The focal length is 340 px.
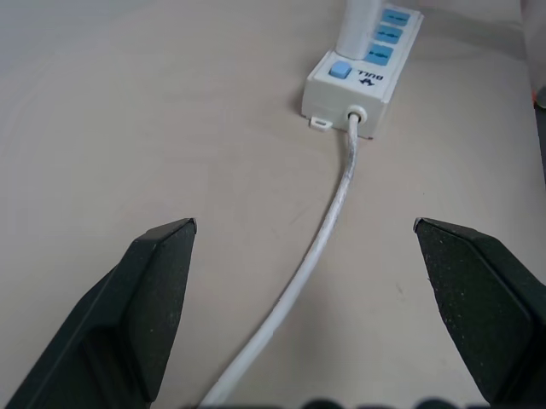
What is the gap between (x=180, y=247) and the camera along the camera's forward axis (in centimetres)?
8.9

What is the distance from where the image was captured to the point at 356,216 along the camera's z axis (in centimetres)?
19.7

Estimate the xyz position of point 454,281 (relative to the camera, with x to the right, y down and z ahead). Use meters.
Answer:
(0.045, 0.019, 0.082)

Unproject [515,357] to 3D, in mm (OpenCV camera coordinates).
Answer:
(45, 28, 62)

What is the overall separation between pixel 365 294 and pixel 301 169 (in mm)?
90

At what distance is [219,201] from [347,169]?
0.276 feet

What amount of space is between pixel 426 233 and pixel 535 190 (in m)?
0.191

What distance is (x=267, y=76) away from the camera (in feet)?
0.914

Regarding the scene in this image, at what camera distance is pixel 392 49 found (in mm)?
258

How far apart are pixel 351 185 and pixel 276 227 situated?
6.0 cm

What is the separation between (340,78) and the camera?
22.8 cm

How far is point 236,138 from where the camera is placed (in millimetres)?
230

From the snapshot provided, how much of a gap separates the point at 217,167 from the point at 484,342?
170 millimetres

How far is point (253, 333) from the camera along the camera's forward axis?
14.8 cm

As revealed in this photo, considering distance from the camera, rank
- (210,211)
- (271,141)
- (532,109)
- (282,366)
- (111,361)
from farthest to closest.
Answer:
(532,109)
(271,141)
(210,211)
(282,366)
(111,361)

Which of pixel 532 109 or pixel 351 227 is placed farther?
pixel 532 109

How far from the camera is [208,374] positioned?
13.5cm

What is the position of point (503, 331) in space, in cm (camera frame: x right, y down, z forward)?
(4.5, 2.4, 6.5)

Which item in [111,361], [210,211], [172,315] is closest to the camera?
[111,361]

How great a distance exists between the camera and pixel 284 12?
1.150 ft

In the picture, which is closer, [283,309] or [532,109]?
[283,309]

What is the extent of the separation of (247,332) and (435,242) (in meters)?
0.091

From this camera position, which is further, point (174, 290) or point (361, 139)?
point (361, 139)
